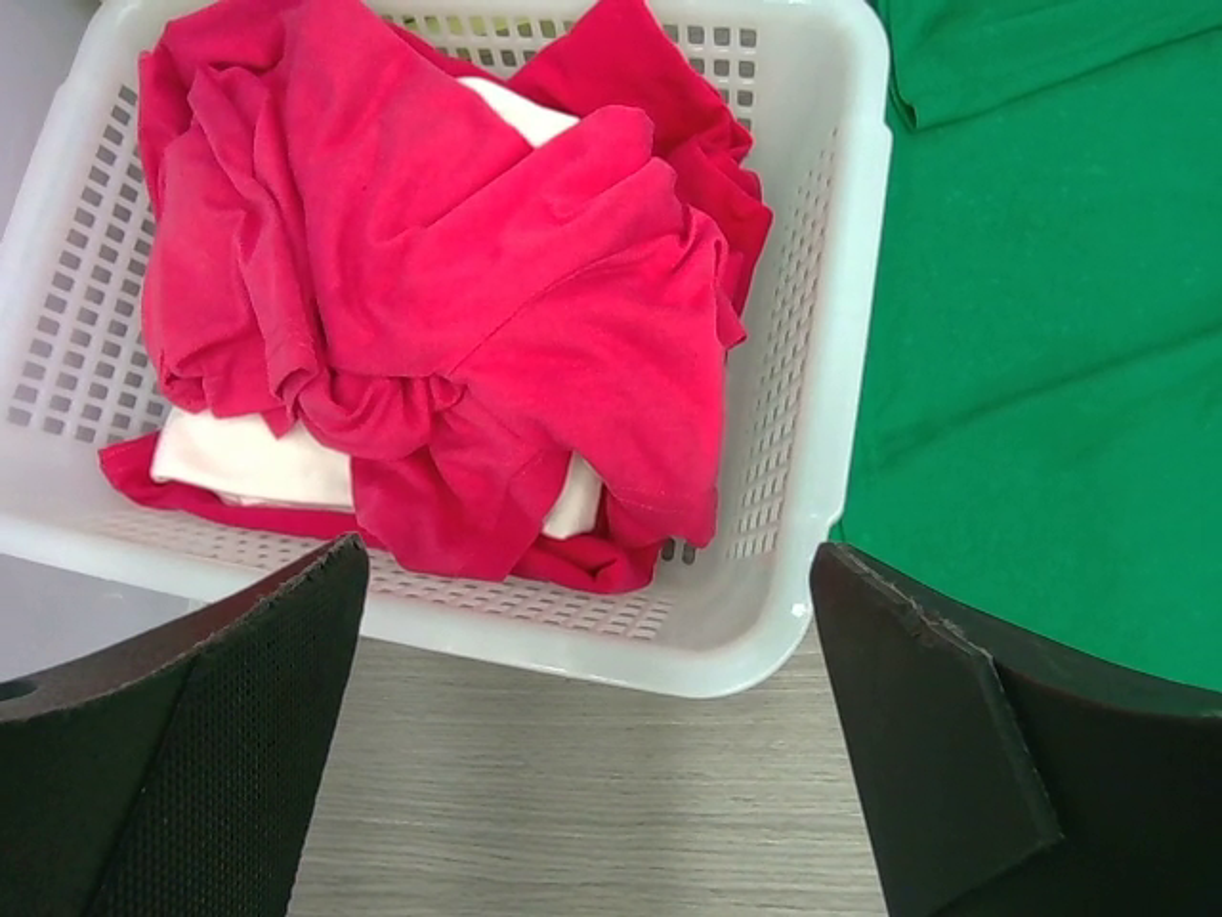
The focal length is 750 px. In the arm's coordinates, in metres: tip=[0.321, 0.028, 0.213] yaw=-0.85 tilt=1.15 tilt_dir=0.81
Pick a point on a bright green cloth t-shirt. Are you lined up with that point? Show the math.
Bright green cloth t-shirt: at (1037, 463)
Spot straight below the gripper: (667, 607)
Gap right in the image ≈ 0.157 m
Gap up in the image ≈ 0.064 m
Image right, in the arm's axes = (cos(yaw), sin(yaw)) = (cos(-0.85), sin(-0.85)) = (0.660, -0.751)
Image up, in the arm's axes = (-sin(yaw), cos(yaw)) = (0.751, 0.660)
Move = gap right × image right + gap up × image up = 0.157 × (0.660, -0.751) + 0.064 × (0.751, 0.660) = (0.152, -0.076) m
New position = tip + move = (0.321, 0.028) + (0.152, -0.076) = (0.473, -0.048) m
Length of the move = √(0.152² + (-0.076)²) = 0.170 m
Lined up (within 0.02 m)? 0.170 ≥ 0.02, so no
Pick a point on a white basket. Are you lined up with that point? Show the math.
White basket: at (799, 67)
Spot straight below the gripper: (667, 607)
Gap right in the image ≈ 0.060 m
Gap up in the image ≈ 0.206 m
Image right, in the arm's axes = (cos(yaw), sin(yaw)) = (cos(-0.85), sin(-0.85)) = (0.660, -0.751)
Image up, in the arm's axes = (-sin(yaw), cos(yaw)) = (0.751, 0.660)
Move = gap right × image right + gap up × image up = 0.060 × (0.660, -0.751) + 0.206 × (0.751, 0.660) = (0.194, 0.091) m
New position = tip + move = (0.321, 0.028) + (0.194, 0.091) = (0.515, 0.119) m
Length of the move = √(0.194² + 0.091²) = 0.214 m
Lined up (within 0.02 m)? 0.214 ≥ 0.02, so no
